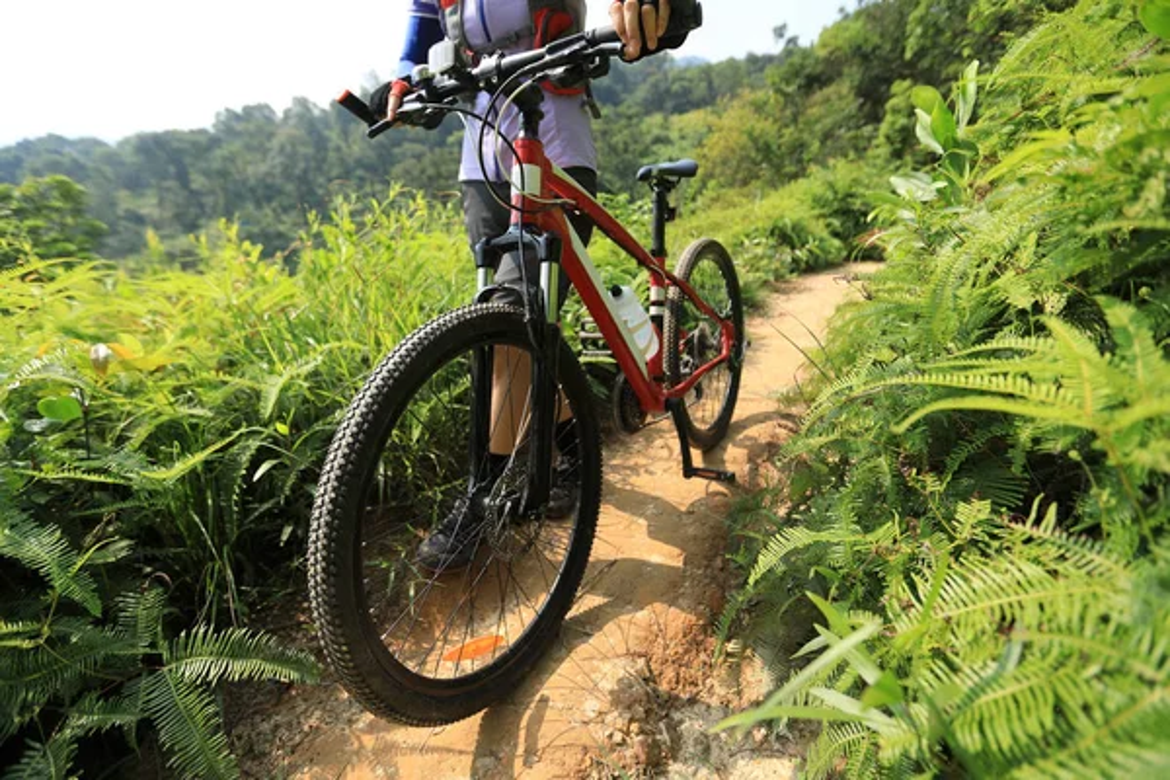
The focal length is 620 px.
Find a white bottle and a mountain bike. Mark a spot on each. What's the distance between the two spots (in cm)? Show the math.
White bottle: at (634, 320), depth: about 122.4 cm
Mountain bike: at (472, 398), depth: about 98.2 cm
Gap across the image: about 31.2 cm
Depth gap = 122.4 - 98.2 = 24.2 cm
Total distance = sqrt(gap across the image^2 + depth gap^2) = sqrt(31.2^2 + 24.2^2) = 39.5 cm
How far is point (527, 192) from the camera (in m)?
0.916
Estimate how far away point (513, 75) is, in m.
0.872
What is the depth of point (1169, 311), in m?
0.596
